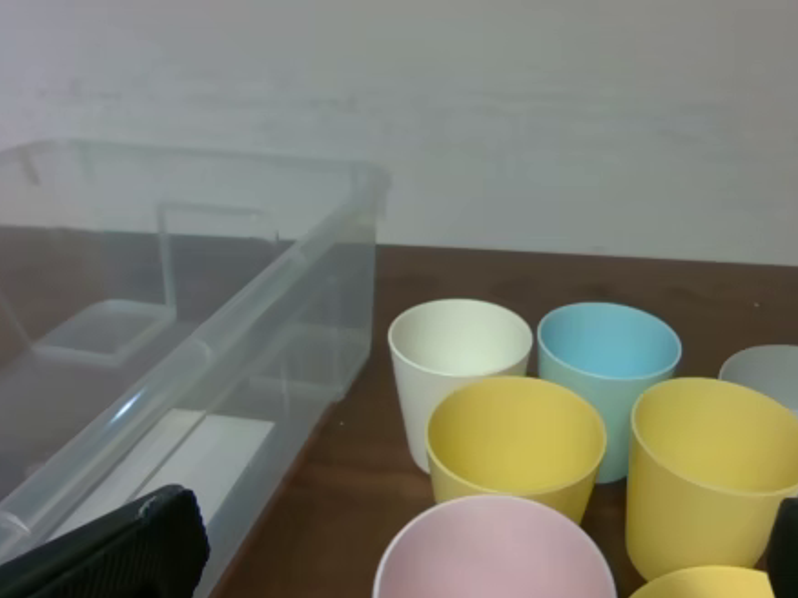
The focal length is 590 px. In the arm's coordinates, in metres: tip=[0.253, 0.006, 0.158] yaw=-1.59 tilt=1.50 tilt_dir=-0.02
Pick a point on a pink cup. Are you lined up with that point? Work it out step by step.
Pink cup: pixel (492, 584)
Where the gripper would land if lowered straight down: below the image
Offset right in the image ≈ 0.003 m
Offset up in the image ≈ 0.086 m
Image right, in the arm's axes = (cos(yaw), sin(yaw)) = (cos(-1.59), sin(-1.59)) = (-0.019, -1.000)
Image up, in the arm's axes = (-sin(yaw), cos(yaw)) = (1.000, -0.019)
Move = offset right × image right + offset up × image up = 0.003 × (-0.019, -1.000) + 0.086 × (1.000, -0.019) = (0.086, -0.005) m
Target = tip + move = (0.253, 0.006) + (0.086, -0.005) = (0.339, 0.001) m
Distance to move = √(0.086² + (-0.005)²) = 0.086 m
Lined up (within 0.02 m)? 0.086 ≥ 0.02, so no
